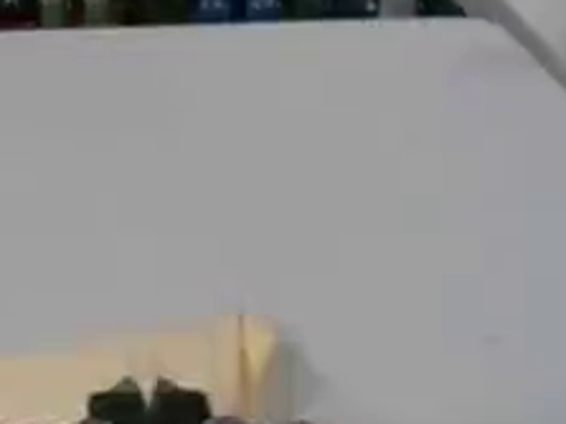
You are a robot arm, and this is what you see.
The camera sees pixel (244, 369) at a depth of 288 mm.
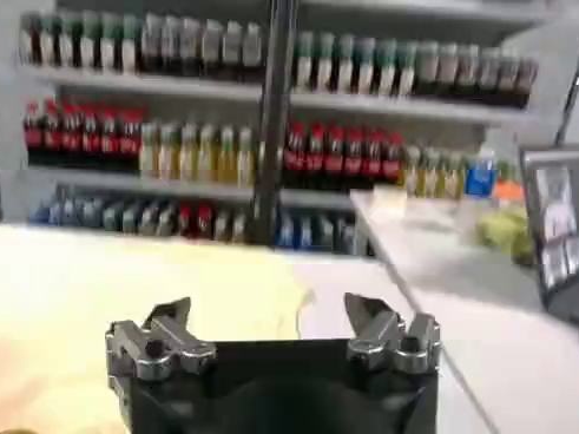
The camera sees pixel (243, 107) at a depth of 1381 mm.
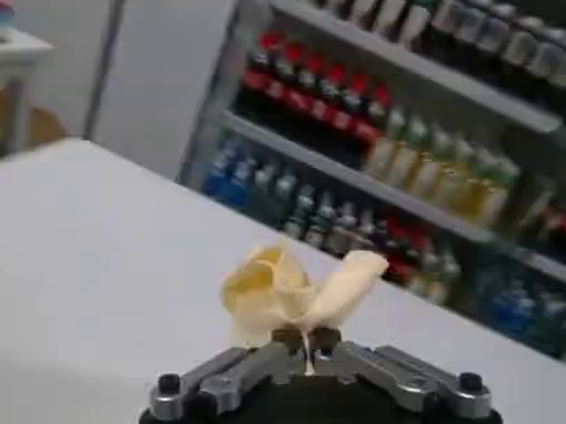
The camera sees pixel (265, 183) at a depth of 1380 mm.
